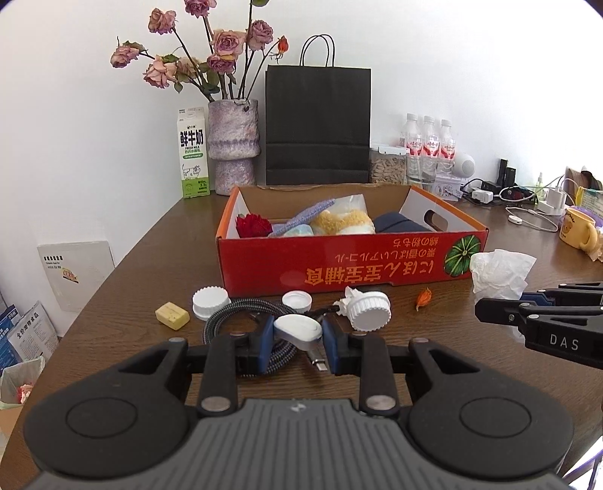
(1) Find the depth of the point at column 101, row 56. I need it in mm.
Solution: 548
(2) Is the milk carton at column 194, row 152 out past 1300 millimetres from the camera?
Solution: No
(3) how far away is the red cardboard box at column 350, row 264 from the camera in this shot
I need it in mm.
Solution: 296
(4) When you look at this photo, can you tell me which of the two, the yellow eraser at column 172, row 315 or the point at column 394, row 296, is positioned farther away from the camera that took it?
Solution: point at column 394, row 296
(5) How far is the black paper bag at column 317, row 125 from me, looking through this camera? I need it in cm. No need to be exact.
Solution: 63
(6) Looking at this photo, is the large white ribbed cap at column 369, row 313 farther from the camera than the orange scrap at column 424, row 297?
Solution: No
